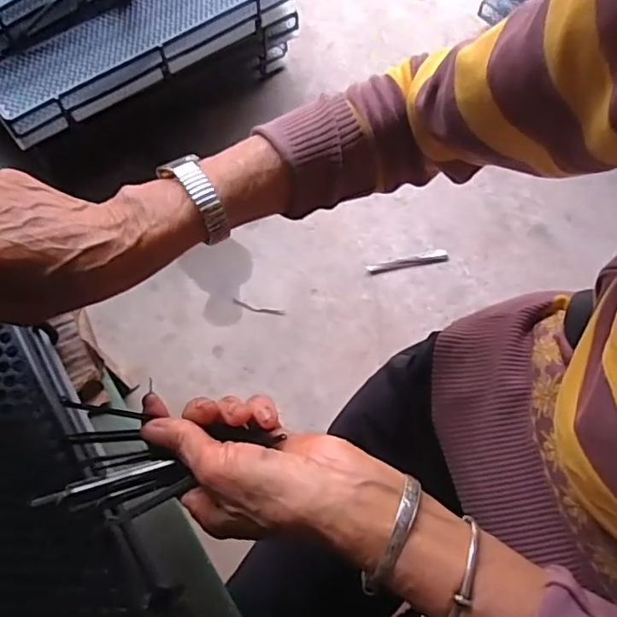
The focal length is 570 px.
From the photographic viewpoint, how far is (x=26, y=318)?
0.33 m

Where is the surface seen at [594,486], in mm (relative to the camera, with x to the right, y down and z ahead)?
(150, 94, 302)

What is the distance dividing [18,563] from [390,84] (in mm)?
372

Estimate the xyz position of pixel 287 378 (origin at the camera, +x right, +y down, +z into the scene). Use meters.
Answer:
(-0.040, 0.132, 1.085)

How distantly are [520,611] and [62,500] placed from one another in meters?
0.24

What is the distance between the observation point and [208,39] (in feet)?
3.69

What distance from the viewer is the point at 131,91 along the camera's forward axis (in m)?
1.10

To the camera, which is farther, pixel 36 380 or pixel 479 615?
pixel 36 380

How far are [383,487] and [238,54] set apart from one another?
4.061 ft

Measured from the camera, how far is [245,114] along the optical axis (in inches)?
53.01

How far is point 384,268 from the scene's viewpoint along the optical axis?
3.871 ft

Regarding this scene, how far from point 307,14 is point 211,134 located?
1.572ft

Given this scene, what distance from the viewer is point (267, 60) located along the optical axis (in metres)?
1.35

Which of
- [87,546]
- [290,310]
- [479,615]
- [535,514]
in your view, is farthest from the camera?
[290,310]

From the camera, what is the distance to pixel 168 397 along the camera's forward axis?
1062 mm

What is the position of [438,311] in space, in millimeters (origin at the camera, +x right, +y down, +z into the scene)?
(260, 6, 1147)

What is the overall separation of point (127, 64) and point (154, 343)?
0.52m

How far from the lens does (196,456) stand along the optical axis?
12.06 inches

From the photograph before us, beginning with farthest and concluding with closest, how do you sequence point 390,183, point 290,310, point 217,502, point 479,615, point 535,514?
point 290,310
point 390,183
point 535,514
point 217,502
point 479,615

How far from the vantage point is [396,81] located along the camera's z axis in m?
0.38

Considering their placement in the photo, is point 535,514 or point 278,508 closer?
point 278,508

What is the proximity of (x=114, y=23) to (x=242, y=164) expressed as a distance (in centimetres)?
93.7

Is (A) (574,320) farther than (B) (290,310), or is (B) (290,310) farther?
(B) (290,310)
